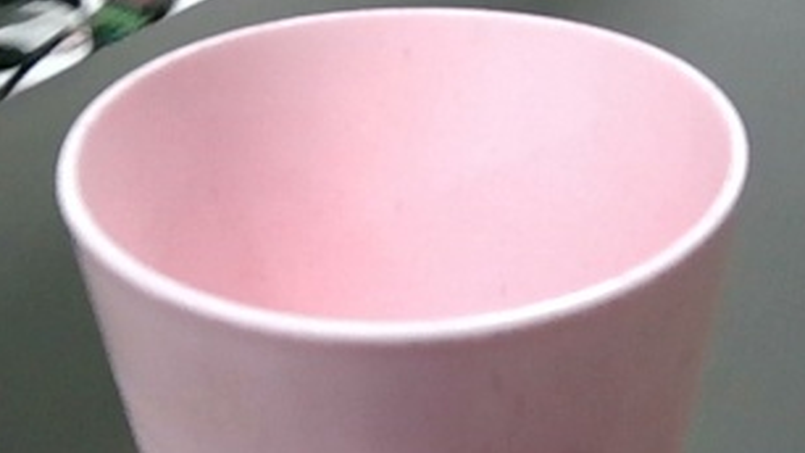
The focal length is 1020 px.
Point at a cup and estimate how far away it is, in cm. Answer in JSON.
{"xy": [411, 325], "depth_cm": 7.6}
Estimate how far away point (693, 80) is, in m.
0.114
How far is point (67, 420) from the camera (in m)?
0.298
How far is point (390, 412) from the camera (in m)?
0.079
